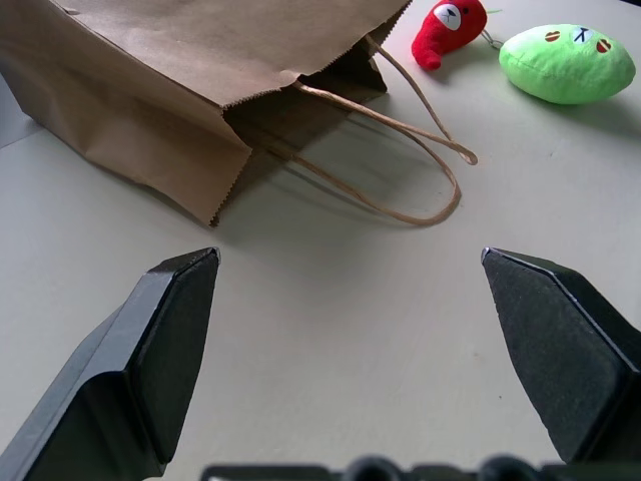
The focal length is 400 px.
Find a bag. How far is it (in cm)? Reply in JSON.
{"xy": [165, 90], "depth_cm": 16.2}
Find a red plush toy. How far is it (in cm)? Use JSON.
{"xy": [455, 22], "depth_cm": 33.7}
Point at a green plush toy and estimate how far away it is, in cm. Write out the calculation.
Location: (564, 64)
Edges: (567, 25), (567, 103)
Size in pixels = 103 − 25 = 78 px
Real size ≈ 5.9 cm
Depth = focal length × real size ÷ size in pixels = 400 × 5.9 ÷ 78 = 30.3 cm
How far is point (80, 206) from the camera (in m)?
0.199
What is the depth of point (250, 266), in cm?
18.8
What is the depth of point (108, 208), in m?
0.200
